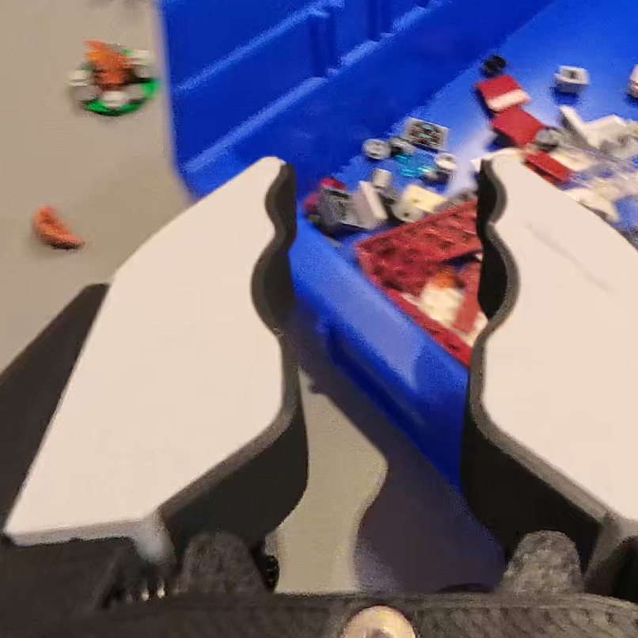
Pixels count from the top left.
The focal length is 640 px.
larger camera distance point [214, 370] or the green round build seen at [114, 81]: green round build seen at [114, 81]
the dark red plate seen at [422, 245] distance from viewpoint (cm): 21
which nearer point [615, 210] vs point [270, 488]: point [270, 488]
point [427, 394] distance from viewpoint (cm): 15
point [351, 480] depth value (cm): 20
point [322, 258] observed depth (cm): 17
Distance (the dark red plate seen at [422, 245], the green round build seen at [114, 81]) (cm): 14
